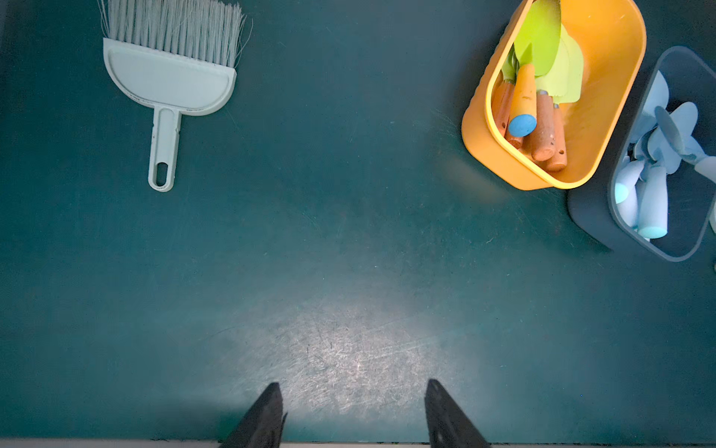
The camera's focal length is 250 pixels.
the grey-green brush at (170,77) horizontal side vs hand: left
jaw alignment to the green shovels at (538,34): right: 23 cm and up: 16 cm
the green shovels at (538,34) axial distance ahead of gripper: 32 cm
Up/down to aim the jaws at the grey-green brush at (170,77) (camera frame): up
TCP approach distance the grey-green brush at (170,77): 23 cm
